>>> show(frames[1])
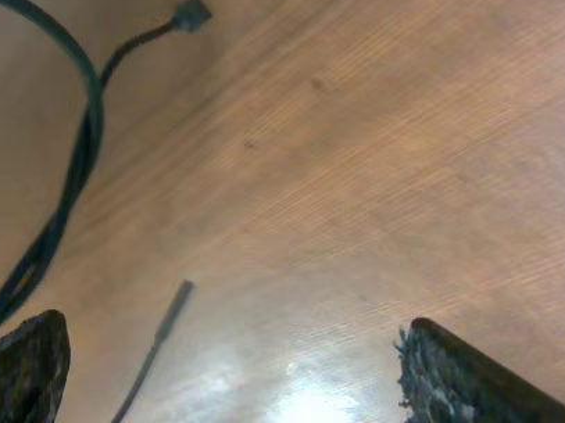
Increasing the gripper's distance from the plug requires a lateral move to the right.
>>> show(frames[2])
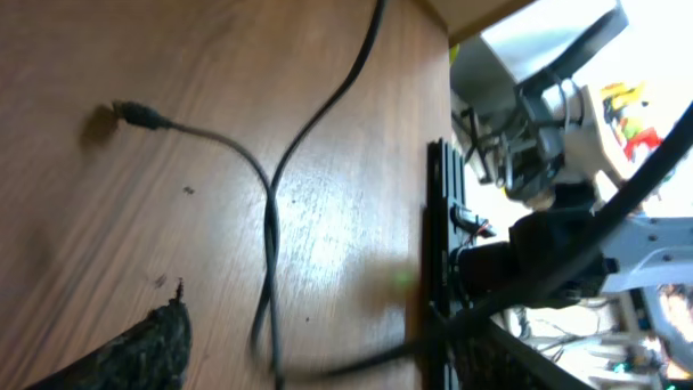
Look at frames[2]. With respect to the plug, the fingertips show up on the right side of the frame.
